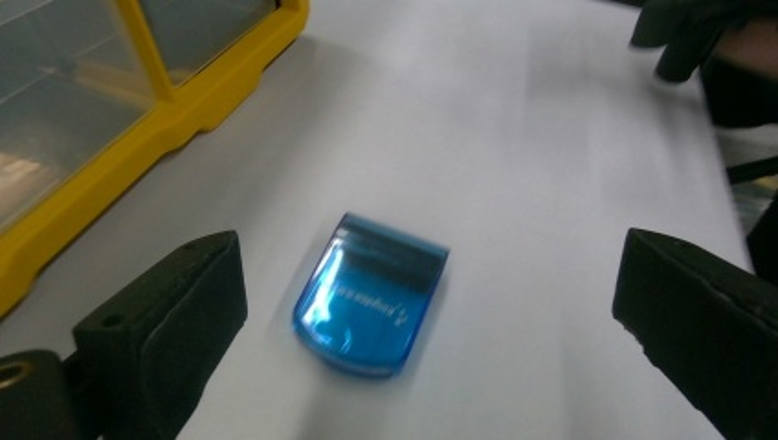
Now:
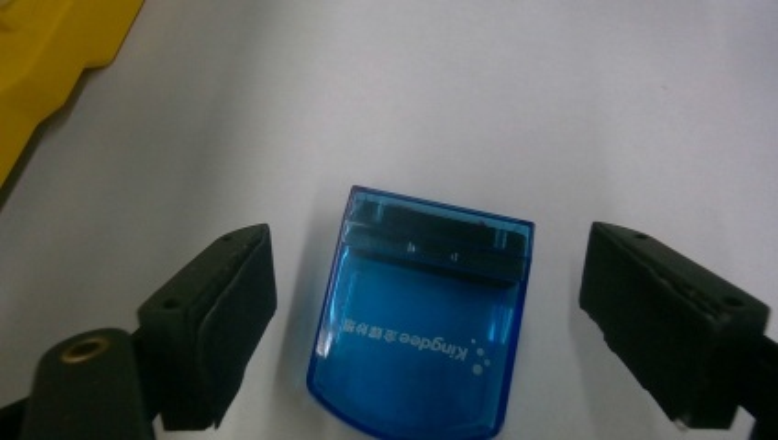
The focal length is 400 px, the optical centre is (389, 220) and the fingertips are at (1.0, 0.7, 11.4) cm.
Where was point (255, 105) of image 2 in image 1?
[296, 167]
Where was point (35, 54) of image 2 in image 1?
[180, 116]
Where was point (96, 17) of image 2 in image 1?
[215, 104]
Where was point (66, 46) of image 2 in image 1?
[195, 116]
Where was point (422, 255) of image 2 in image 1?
[378, 256]
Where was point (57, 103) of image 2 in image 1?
[178, 145]
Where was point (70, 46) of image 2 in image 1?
[197, 116]
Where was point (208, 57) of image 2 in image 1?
[272, 137]
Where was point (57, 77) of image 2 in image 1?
[184, 131]
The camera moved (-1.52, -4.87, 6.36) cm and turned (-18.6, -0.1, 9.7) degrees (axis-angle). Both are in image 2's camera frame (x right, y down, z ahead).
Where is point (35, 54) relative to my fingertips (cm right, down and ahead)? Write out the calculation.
Same point in image 1: (180, 116)
Lens distortion: small
Corrected for the turn = (180, 116) rotated by (18.6, 0.1, -9.7) degrees = (124, 5)
Disparity in x = 124 - 35 = 89 px
Pixels from centre = 124 - 389 = -265 px
Depth = (focal length · move right - pixels from centre · move ahead) / disparity = (400 · (-1.52) - (-265) · 6.36) / 89 = (-608 - (-1685.4)) / 89 = 1077.4 / 89 = 12.1 cm
Right of the camera = (x - centre x) · depth / focal length = (35 - 389) · 12.1 / 400 = -10.7 cm
Down from the camera = (y - centre y) · depth / focal length = (54 - 220) · 12.1 / 400 = -5.0 cm
Offset = (right, down, depth) - fingertips = (-10.7, -5.0, 12.1) - (1.0, 0.7, 11.4) = (-11.7, -5.7, 0.7) cm
Would closing now pinch that exact spot? no
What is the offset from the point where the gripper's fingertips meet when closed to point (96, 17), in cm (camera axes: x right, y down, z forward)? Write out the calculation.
Same point in image 1: (215, 104)
Lens distortion: small
Corrected for the turn = (215, 104) rotated by (18.6, 0.1, -9.7) degrees = (158, -18)
Disparity in x = 158 - 96 = 62 px
Pixels from centre = 158 - 389 = -231 px
Depth = (focal length · move right - pixels from centre · move ahead) / disparity = (400 · (-1.52) - (-231) · 6.36) / 62 = (-608 - (-1469.16)) / 62 = 861.16 / 62 = 13.9 cm
Right of the camera = (x - centre x) · depth / focal length = (96 - 389) · 13.9 / 400 = -10.2 cm
Down from the camera = (y - centre y) · depth / focal length = (17 - 220) · 13.9 / 400 = -7.1 cm
Offset = (right, down, depth) - fingertips = (-10.2, -7.1, 13.9) - (1.0, 0.7, 11.4) = (-11.2, -7.8, 2.5) cm
Would closing now pinch that exact spot? no
